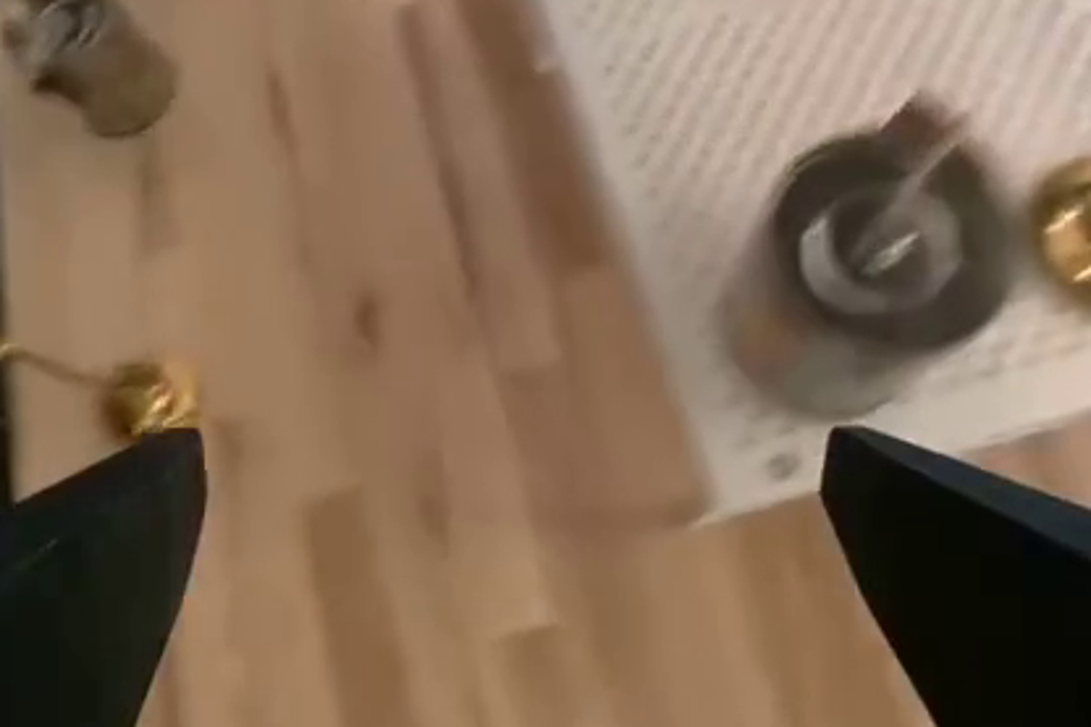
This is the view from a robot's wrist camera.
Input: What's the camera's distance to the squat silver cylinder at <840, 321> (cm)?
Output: approx. 25.5 cm
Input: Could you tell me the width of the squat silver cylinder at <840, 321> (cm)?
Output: approx. 7.2 cm
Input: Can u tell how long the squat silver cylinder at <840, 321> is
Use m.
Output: approx. 0.103 m
